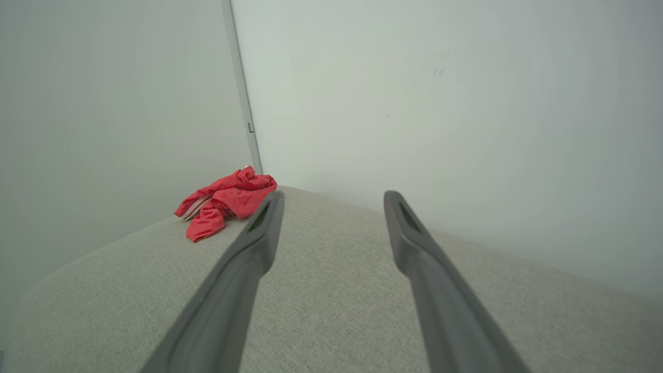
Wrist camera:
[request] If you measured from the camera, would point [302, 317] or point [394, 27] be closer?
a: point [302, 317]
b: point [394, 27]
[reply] a: point [302, 317]
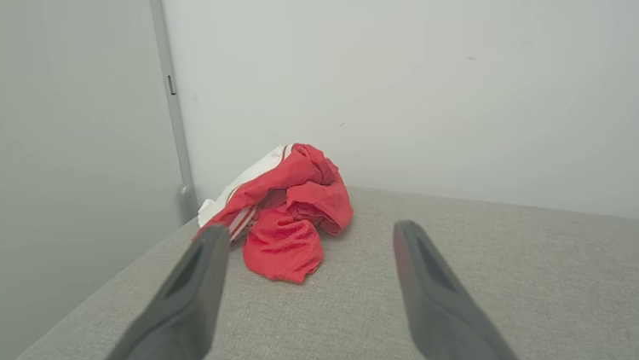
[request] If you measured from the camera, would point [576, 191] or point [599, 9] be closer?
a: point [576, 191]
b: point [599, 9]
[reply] b: point [599, 9]
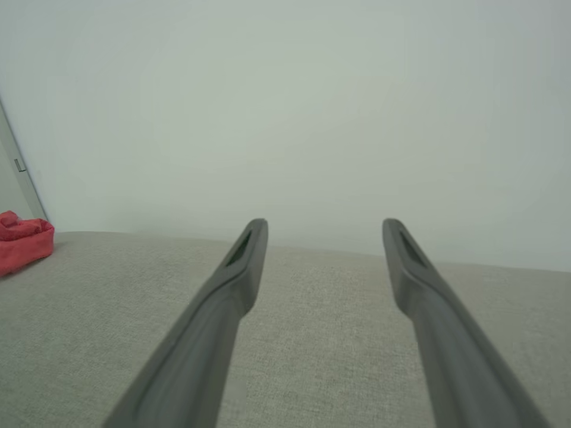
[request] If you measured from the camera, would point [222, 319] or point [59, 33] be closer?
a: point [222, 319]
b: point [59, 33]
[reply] a: point [222, 319]
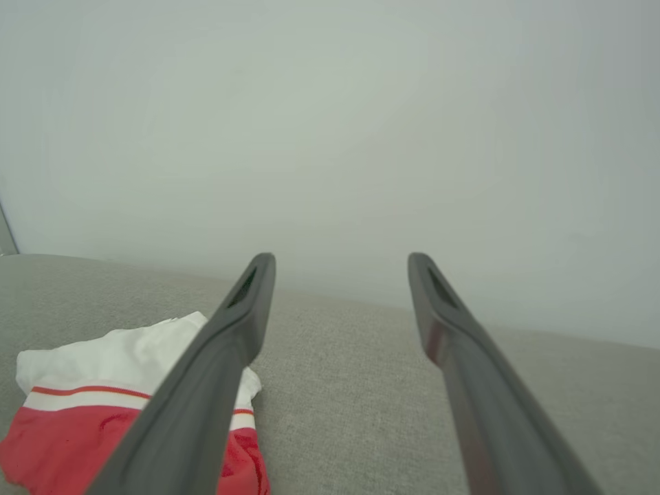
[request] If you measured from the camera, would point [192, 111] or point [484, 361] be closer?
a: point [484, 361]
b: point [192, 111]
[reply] a: point [484, 361]
